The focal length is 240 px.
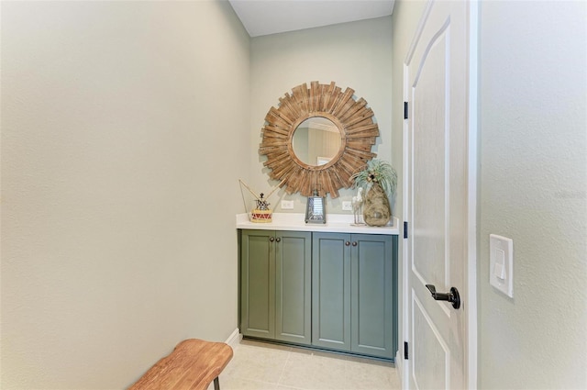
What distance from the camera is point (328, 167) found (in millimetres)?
2350

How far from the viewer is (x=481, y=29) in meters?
0.62

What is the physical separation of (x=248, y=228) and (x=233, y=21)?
1850 millimetres

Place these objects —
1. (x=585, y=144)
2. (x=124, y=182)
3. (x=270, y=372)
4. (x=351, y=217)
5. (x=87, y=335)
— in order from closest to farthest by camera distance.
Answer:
1. (x=585, y=144)
2. (x=87, y=335)
3. (x=124, y=182)
4. (x=270, y=372)
5. (x=351, y=217)

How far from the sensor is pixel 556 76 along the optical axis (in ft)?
1.33

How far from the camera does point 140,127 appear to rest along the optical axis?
1190 mm

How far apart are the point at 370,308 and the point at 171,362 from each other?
141 cm

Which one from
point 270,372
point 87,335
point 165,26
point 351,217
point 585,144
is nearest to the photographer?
point 585,144

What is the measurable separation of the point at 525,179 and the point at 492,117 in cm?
19

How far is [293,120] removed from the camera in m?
2.44

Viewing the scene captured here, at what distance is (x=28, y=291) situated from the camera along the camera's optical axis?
766 millimetres

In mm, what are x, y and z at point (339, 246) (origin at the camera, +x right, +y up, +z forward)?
(383, -424, 2002)

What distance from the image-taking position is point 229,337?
203cm

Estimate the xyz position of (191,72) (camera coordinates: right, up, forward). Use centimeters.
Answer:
(-67, 79, 158)

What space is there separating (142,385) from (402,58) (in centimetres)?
242

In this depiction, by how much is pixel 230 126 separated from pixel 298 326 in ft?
5.98

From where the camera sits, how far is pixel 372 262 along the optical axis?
1.93 metres

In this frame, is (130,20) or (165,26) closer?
(130,20)

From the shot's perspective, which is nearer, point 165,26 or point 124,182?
point 124,182

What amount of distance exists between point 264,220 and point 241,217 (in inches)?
8.5

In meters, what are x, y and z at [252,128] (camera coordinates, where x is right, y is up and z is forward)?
(-0.43, 0.69, 2.55)

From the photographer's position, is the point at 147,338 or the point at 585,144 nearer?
the point at 585,144

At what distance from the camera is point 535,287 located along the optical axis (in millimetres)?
448
